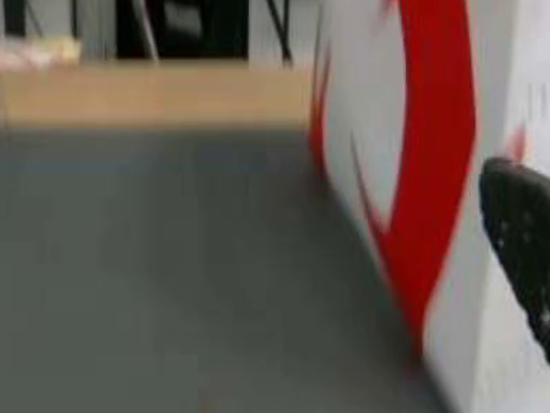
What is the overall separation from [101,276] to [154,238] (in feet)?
0.172

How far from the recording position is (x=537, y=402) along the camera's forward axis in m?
0.279

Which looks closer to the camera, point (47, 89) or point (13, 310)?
point (13, 310)

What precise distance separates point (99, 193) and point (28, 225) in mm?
64

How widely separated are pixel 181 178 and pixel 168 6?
2276 mm

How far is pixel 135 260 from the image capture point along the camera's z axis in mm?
388

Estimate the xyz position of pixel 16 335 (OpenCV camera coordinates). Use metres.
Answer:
(-0.124, 0.047, 0.316)

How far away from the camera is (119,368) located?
0.992 ft

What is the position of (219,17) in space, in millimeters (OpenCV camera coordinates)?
(-197, -491, 2363)

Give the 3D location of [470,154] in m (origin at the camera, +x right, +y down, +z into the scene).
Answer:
(0.069, -0.015, 0.270)

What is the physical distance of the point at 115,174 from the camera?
0.506 m

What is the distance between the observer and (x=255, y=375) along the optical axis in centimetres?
30.7

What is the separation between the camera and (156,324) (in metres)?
0.336

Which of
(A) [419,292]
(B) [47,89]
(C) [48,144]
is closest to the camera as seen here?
(A) [419,292]

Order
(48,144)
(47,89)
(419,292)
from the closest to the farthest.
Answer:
(419,292) → (48,144) → (47,89)

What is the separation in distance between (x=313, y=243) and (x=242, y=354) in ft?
0.365

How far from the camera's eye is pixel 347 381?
308mm

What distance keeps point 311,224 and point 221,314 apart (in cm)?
11.1

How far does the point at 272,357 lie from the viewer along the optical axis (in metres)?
0.320

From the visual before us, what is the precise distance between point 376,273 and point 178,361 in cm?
12.7

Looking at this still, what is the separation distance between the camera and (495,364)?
0.896 feet

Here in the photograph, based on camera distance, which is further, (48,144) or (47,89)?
(47,89)
